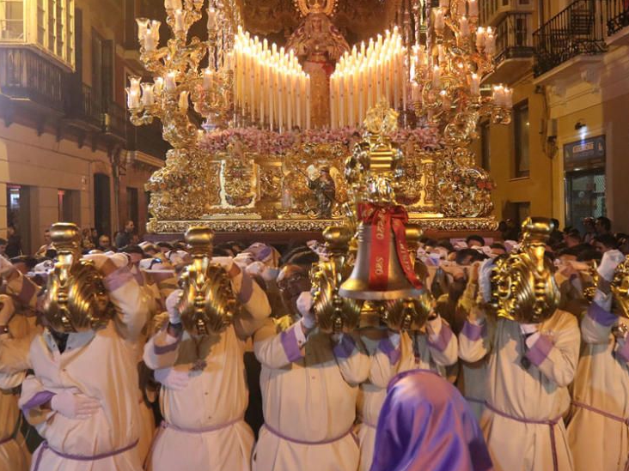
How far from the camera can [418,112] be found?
7913mm

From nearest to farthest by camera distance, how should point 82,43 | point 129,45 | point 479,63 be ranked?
point 479,63, point 82,43, point 129,45

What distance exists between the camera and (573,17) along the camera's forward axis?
1212cm

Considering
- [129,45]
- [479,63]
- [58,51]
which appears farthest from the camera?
[129,45]

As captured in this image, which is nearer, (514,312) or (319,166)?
(514,312)

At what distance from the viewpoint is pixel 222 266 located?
3169 mm

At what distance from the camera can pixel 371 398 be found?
3.56 metres

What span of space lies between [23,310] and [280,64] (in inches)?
229

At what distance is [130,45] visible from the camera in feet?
71.1

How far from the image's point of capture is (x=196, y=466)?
338cm

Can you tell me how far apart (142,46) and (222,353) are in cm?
543

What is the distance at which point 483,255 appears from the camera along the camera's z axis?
499 cm

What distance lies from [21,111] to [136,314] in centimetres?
1187

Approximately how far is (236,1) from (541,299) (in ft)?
26.2

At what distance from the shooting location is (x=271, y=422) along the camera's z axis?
3.50 metres

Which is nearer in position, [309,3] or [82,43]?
[309,3]

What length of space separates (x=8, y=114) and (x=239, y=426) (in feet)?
37.6

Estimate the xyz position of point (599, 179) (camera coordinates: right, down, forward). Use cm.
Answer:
(537, -105, 1256)

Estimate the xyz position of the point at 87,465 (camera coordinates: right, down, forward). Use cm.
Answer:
(-106, 108, 327)

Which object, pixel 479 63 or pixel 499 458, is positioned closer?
pixel 499 458

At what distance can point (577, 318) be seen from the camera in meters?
3.58

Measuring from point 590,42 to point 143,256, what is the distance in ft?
31.6

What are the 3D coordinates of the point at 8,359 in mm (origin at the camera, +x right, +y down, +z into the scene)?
(-1483, 603, 3375)
